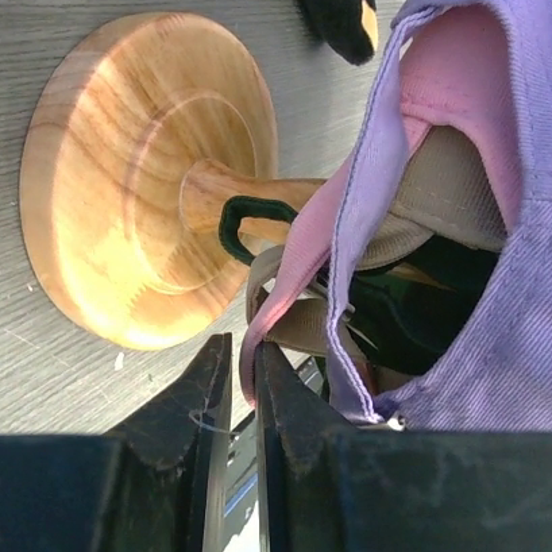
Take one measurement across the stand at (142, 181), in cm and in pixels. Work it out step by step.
True span ≈ 14.2 cm
Endpoints: (97, 335), (193, 13)
Span in pixels = √((193 - 97)² + (335 - 13)²) = 336 px
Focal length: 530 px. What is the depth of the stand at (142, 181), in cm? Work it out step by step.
Distance = focal length × true span / span in pixels = 530 × 14.2 / 336 = 22.4 cm
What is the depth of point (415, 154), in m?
0.14
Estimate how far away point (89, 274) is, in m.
0.21
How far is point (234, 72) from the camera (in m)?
0.25
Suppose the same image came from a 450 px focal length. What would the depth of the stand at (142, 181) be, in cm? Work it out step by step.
Distance = focal length × true span / span in pixels = 450 × 14.2 / 336 = 19.0 cm
